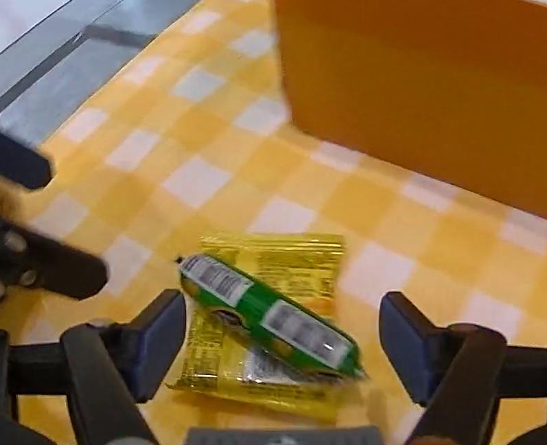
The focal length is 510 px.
1. Is pixel (x=274, y=266) out past 10 cm from the camera? True or false?
true
2. Could you estimate how much farther pixel (x=202, y=86) is from the camera than the green plastic-wrapped sausage stick at (x=272, y=316), in centimetres?
approx. 13.6 cm
3. At what distance from the camera does pixel (x=229, y=344) appear, in centimetres?
approx. 20.6 cm
4. Depth to pixel (x=316, y=248), please. (Unit: centimetres)
approx. 23.3 cm
5. Give me the depth of pixel (x=135, y=195). (Unit: centimetres)
approx. 27.9 cm
